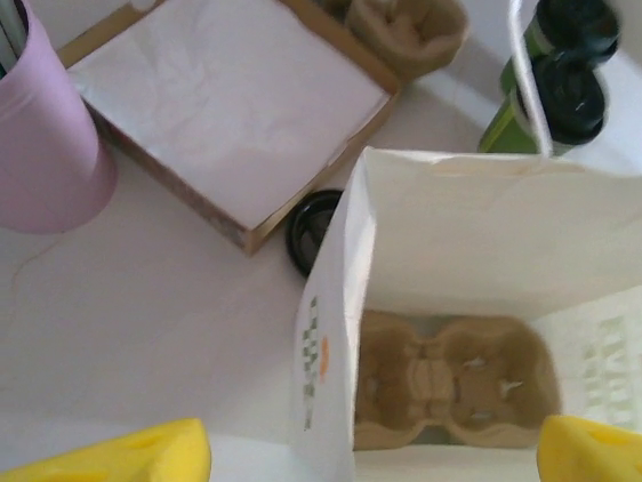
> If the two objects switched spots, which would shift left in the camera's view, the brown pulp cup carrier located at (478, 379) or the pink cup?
the brown pulp cup carrier
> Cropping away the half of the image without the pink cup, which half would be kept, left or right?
left
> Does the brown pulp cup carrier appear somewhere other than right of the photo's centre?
no
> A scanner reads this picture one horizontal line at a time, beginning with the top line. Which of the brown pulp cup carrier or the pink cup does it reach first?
the pink cup
